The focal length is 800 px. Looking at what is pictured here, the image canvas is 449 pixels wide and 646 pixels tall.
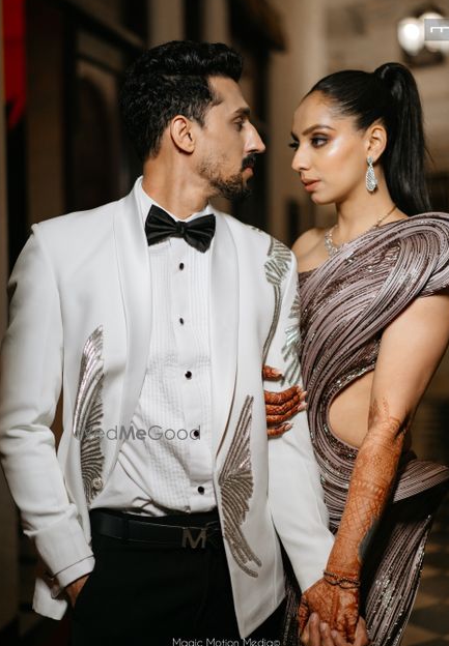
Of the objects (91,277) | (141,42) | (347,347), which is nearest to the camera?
(91,277)

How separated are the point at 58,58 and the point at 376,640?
3580 millimetres

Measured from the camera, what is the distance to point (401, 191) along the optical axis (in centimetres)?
217

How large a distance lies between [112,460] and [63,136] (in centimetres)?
320

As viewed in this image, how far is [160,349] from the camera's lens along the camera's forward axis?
1676 millimetres

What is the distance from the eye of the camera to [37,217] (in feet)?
14.8

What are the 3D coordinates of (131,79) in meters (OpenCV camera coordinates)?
(-0.21, -0.56, 1.84)

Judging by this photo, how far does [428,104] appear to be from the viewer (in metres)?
13.0

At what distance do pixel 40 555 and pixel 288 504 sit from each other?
0.55m

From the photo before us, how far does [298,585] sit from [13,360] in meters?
0.88

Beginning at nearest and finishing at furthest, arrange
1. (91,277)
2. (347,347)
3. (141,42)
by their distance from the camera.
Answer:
(91,277) < (347,347) < (141,42)

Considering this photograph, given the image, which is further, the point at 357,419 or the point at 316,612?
the point at 357,419

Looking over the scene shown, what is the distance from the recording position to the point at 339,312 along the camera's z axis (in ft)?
6.63

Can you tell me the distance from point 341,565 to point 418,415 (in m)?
7.91

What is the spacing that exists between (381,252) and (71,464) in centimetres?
93

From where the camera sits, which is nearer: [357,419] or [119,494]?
[119,494]

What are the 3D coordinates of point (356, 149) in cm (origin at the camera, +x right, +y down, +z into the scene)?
(34, -45, 208)

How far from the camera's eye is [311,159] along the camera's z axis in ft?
6.78

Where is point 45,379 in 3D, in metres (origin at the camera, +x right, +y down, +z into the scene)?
(-0.37, 0.12, 1.65)

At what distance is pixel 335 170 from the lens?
6.79ft

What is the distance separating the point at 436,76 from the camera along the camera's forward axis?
41.9 ft

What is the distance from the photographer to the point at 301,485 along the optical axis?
1.79 m
